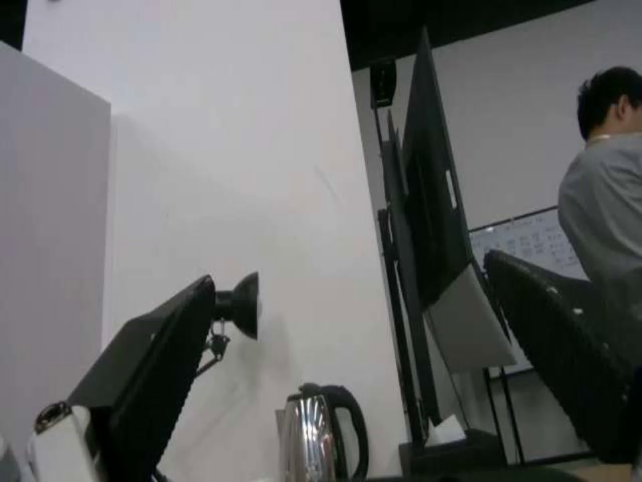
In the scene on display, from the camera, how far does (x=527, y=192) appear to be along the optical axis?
10.277 ft

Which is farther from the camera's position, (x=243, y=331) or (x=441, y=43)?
(x=441, y=43)

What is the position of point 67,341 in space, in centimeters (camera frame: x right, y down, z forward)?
(-69.6, 20.4, 88.5)

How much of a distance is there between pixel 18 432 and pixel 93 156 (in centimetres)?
63.7

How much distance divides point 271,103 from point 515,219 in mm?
2499

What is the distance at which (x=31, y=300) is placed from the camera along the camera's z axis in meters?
0.821

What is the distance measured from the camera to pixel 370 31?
150.46 inches

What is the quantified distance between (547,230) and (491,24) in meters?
1.972

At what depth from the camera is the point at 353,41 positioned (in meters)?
3.819

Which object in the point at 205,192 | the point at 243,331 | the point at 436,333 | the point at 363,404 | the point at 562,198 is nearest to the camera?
the point at 243,331

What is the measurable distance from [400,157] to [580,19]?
12.197 ft

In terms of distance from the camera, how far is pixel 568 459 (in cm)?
254.4

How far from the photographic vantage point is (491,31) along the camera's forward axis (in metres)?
3.577

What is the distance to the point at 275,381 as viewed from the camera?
885 millimetres

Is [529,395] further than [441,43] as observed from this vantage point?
No

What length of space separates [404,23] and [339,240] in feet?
11.617

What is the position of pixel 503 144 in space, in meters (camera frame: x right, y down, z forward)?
(1.867, -0.757, 3.286)

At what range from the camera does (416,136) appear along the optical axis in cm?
107.1

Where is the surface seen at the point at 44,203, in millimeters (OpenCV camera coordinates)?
(-772, -83, 899)

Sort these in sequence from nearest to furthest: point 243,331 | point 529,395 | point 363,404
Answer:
point 243,331 < point 363,404 < point 529,395

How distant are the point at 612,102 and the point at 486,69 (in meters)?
2.553

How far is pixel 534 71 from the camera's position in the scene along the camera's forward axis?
133.43 inches

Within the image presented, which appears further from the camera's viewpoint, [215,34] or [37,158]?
[215,34]
